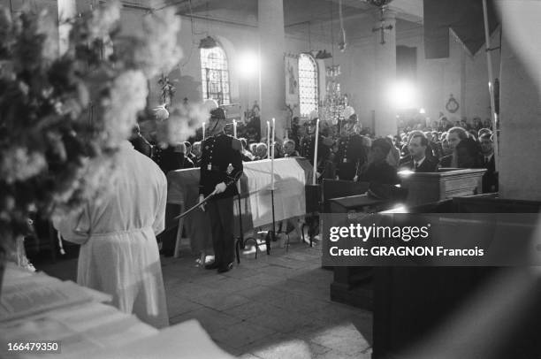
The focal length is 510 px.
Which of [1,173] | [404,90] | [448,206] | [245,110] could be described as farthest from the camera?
[404,90]

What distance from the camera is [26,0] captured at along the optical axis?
1.34 meters

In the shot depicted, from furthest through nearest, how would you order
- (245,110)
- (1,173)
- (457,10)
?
1. (245,110)
2. (457,10)
3. (1,173)

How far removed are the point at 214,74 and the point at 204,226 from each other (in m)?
16.4

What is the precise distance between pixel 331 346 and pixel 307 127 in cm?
1057

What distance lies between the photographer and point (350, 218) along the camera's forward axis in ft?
15.8

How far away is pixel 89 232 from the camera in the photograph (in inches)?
106

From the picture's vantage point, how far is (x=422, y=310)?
3408 mm

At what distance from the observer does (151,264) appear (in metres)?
2.88

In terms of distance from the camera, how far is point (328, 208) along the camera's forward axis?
19.6 ft

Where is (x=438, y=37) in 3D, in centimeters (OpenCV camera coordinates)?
(178, -151, 542)

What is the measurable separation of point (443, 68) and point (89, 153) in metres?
26.4

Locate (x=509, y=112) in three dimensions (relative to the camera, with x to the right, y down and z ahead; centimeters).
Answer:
(182, -51, 388)

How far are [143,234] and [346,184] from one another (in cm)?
367

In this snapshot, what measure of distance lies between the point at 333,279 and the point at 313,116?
1269cm

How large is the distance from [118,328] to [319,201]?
550 centimetres

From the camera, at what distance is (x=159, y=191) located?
112 inches

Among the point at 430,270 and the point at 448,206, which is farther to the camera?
the point at 448,206

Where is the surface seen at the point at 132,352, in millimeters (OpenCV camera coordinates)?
(-383, 478, 1410)

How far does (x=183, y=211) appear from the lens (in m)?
6.15

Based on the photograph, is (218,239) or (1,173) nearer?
(1,173)

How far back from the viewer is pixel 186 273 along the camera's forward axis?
233 inches

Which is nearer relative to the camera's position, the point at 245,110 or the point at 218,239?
the point at 218,239
